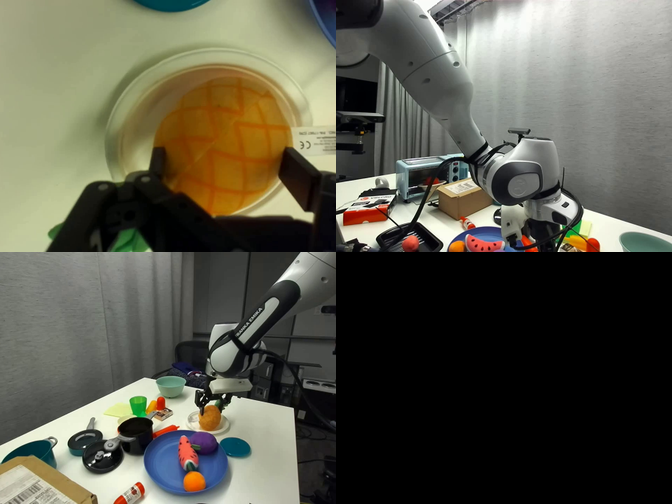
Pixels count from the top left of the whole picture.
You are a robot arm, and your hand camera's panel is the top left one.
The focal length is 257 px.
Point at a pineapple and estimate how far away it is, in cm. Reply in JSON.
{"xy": [227, 133], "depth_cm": 14.4}
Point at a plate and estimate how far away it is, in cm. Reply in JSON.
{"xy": [213, 56], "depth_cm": 19.0}
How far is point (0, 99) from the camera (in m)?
0.216
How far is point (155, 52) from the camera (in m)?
0.202
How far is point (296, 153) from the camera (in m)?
0.149
